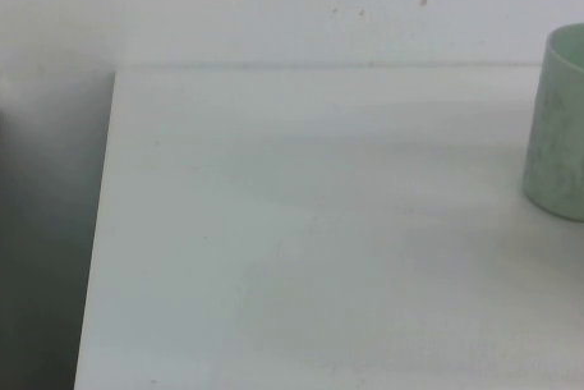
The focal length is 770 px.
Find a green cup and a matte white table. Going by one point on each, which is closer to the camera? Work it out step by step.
Green cup: at (573, 123), depth ≈ 39.6 cm
Matte white table: at (304, 356), depth ≈ 35.2 cm
Compare the depths: 35.2 < 39.6
Closer to the camera: matte white table
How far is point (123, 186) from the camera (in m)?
0.461
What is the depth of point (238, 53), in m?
0.585
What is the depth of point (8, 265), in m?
0.718
